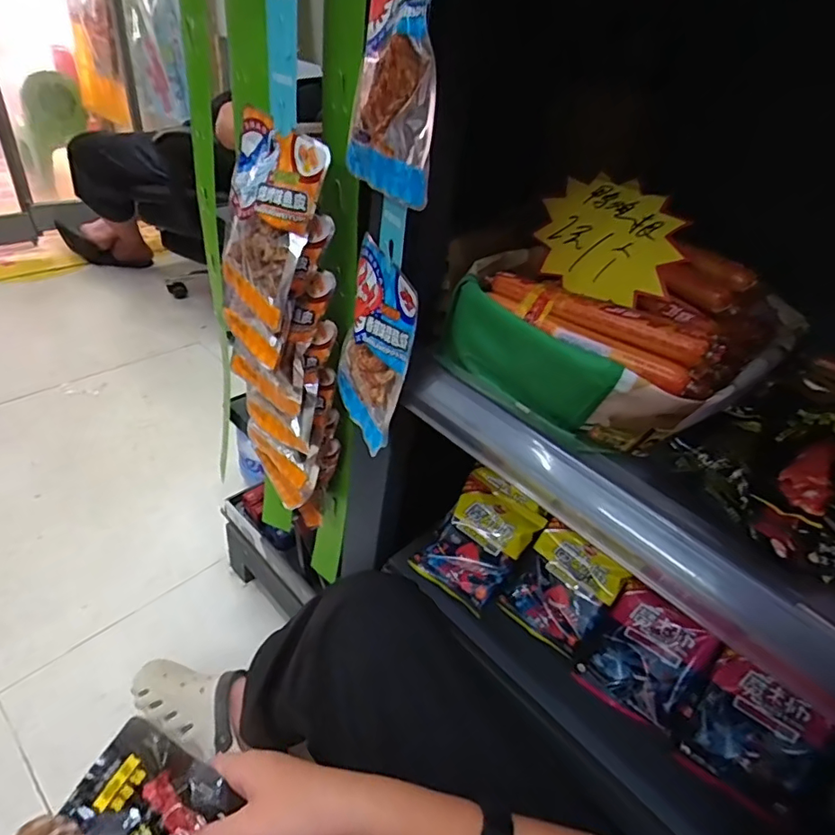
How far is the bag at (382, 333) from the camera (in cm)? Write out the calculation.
Edges: (366, 236), (375, 455)
Real size ≈ 19.3 cm
Apparent size = √((375 - 366)² + (455 - 236)²) = 219 px
Focal length ≈ 530 px
Depth = focal length × real size / apparent size = 530 × 19.3 / 219 = 46.7 cm
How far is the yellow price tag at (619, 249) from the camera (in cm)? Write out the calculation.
Edges: (538, 231), (677, 231)
Real size ≈ 11.7 cm
Apparent size = 677 - 538 = 139 px
Depth = focal length × real size / apparent size = 530 × 11.7 / 139 = 44.6 cm
